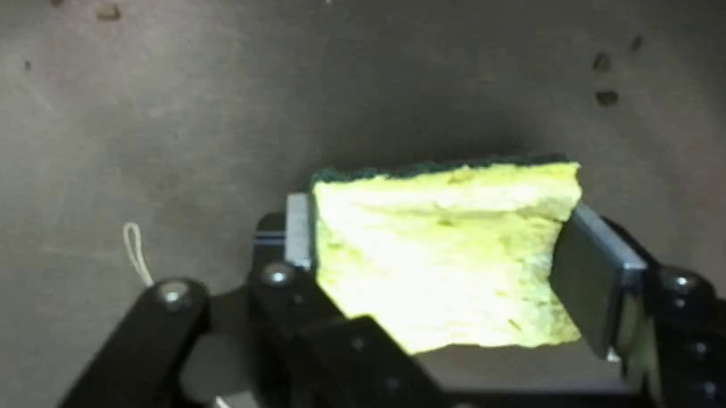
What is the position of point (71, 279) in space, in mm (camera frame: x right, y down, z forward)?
(-81, 21, 178)

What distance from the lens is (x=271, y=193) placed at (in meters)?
0.171

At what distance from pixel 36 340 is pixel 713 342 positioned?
0.552 feet

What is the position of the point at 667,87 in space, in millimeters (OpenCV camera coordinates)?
(74, -29, 165)

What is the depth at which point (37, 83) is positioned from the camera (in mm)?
153

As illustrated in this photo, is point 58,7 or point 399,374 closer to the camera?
point 399,374

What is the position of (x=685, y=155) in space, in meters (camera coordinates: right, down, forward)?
(0.082, -0.013, 0.174)

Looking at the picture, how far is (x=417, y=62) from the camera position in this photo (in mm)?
158

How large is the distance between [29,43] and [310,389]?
4.25 inches

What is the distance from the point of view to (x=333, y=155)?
168 mm

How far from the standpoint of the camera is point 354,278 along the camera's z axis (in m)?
0.159

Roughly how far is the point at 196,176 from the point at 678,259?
0.132m

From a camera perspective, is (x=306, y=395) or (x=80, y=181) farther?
(x=80, y=181)

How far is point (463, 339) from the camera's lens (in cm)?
16.6

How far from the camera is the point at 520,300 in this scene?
0.165 metres

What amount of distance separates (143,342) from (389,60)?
89 millimetres

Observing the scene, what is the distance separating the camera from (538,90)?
0.164m

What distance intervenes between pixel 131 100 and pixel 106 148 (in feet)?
0.049

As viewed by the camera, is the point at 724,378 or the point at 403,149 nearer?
the point at 724,378

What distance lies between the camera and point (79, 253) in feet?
0.575

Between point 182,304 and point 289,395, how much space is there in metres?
0.026
